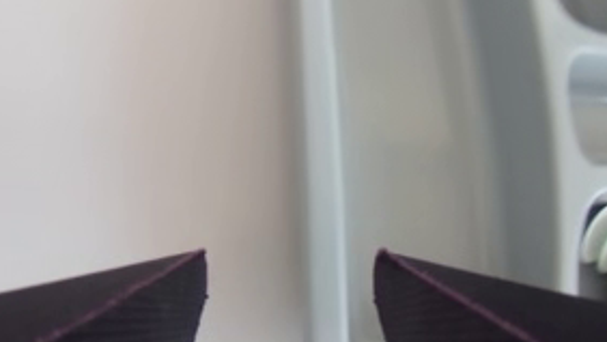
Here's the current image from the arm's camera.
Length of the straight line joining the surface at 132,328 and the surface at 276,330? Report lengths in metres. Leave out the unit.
0.094
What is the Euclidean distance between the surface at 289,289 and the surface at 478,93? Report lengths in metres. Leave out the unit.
0.106
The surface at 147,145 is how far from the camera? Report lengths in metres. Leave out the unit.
0.174
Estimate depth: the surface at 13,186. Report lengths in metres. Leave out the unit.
0.165
